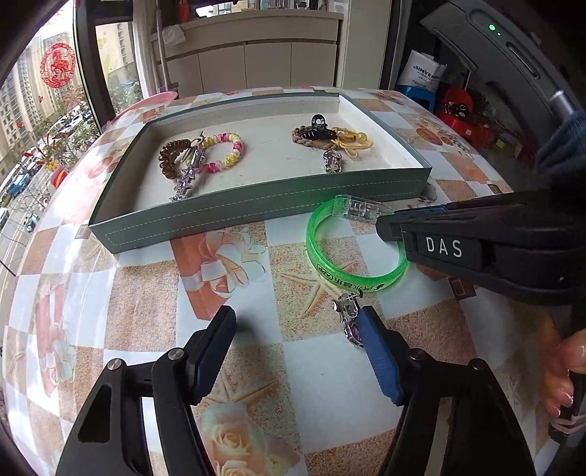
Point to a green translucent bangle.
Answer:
(332, 256)

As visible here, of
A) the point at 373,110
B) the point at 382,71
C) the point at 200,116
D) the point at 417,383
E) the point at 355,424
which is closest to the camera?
the point at 417,383

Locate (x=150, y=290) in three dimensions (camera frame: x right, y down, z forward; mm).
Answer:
(-101, 28, 132)

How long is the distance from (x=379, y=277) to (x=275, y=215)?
8.6cm

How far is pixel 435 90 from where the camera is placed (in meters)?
1.110

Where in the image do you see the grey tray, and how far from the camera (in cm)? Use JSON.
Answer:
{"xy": [256, 216], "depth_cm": 16.2}

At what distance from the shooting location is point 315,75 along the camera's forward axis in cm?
114.9

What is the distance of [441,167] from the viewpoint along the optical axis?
0.232 m

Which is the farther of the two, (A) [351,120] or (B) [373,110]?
(B) [373,110]

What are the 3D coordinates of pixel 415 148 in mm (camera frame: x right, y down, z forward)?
(164, -138, 254)

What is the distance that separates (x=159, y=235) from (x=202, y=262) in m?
0.043

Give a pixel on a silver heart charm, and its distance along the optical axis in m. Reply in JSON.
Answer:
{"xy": [348, 319], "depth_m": 0.120}

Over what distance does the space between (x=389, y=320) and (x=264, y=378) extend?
0.265ft

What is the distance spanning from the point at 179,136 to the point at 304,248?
25.1 centimetres

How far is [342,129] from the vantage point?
0.769ft

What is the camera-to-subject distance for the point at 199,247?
15.3 centimetres

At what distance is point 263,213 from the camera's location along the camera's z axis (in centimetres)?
16.0

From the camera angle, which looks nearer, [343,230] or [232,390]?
[232,390]

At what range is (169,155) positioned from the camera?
0.171 metres

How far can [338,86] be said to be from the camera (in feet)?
3.873
